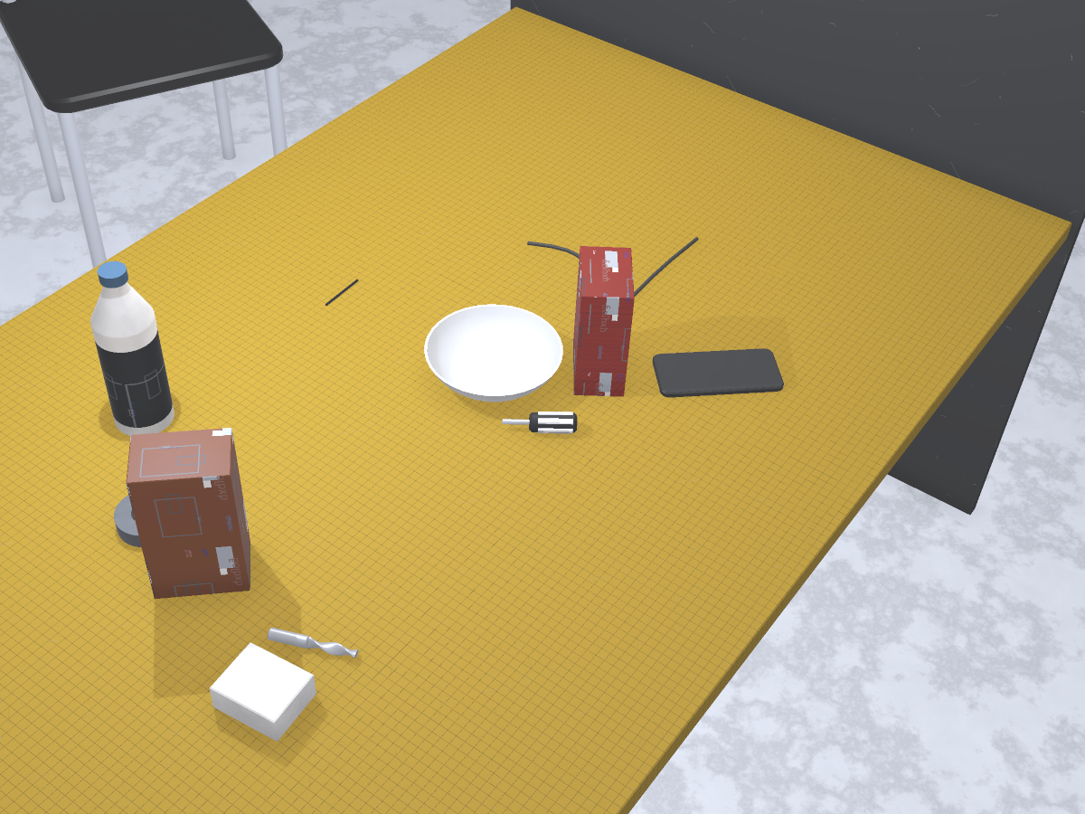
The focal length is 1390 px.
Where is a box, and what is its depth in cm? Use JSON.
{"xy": [190, 512], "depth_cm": 134.6}
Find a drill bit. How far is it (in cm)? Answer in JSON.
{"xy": [308, 642], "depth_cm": 138.5}
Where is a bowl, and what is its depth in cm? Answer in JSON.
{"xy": [493, 352], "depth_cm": 171.9}
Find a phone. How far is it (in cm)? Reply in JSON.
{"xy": [717, 373], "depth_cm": 170.1}
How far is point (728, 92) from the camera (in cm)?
219.5
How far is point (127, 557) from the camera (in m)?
1.466
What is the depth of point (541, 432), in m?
1.622
